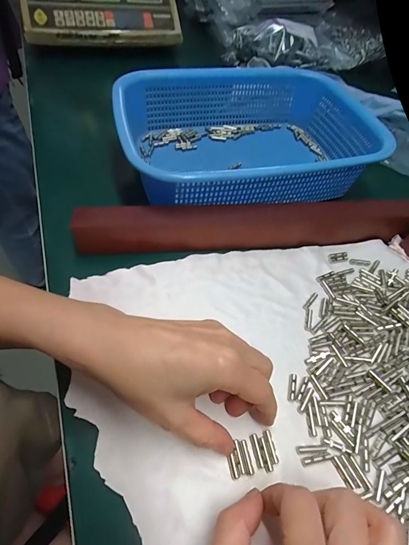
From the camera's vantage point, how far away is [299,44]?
1.545 ft

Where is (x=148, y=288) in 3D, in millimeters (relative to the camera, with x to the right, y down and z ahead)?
(-50, 15, 277)

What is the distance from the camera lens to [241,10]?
0.515m

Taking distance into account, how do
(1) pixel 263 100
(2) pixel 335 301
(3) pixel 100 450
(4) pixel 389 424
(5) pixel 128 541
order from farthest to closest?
(1) pixel 263 100
(2) pixel 335 301
(4) pixel 389 424
(3) pixel 100 450
(5) pixel 128 541

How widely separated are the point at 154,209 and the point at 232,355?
0.161 m

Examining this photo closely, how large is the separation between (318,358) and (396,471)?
0.086 m

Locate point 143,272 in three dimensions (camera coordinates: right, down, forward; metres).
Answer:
(-0.057, 0.000, 0.287)

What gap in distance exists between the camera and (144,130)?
40.9 cm

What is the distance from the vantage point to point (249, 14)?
52.6 cm

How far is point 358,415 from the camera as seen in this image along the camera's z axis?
225mm

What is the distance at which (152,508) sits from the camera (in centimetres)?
18.5

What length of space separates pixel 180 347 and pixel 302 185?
0.229 metres

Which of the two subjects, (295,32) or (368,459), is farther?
(295,32)

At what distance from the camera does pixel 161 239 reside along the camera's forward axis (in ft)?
0.967

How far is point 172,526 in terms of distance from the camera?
0.594 ft

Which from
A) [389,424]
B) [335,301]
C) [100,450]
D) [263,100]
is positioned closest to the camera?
[100,450]

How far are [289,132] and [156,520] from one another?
46.6cm

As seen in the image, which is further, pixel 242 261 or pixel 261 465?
pixel 242 261

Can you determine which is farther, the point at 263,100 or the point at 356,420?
the point at 263,100

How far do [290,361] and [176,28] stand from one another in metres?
0.585

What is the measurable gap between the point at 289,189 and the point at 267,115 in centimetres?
18.9

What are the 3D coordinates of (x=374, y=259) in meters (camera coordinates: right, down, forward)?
(0.178, -0.014, 0.319)

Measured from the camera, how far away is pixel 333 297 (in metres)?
0.286
